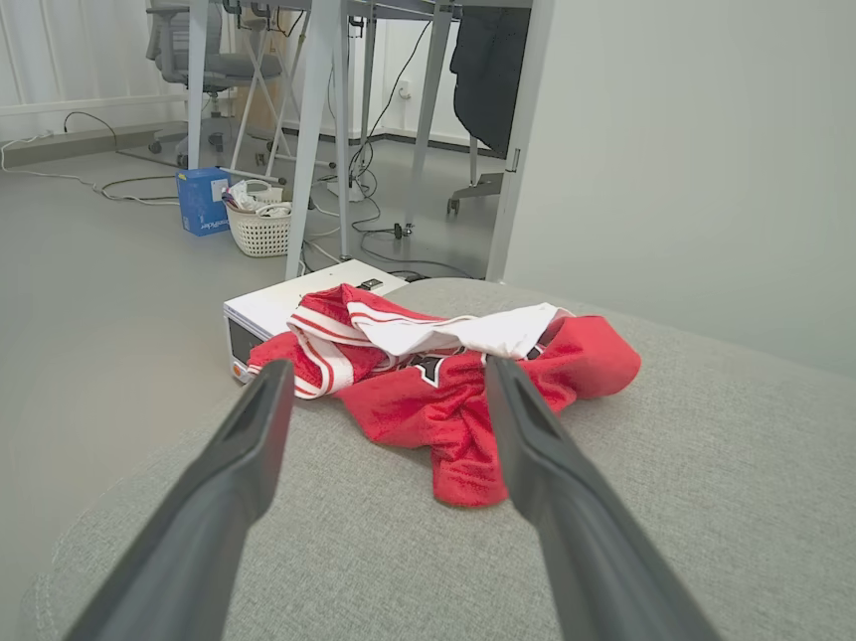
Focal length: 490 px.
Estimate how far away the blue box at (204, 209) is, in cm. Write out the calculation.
Actual size ≈ 21.0 cm
Edge pixels: (201, 168), (207, 234)
Size in pixels = √((207 - 201)² + (234 - 168)²) = 66 px
Distance from the camera = focal length · actual size / size in pixels = 490 · 21.0 / 66 = 155.9 cm
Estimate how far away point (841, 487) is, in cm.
27.9
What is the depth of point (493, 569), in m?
0.240
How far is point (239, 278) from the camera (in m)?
1.372
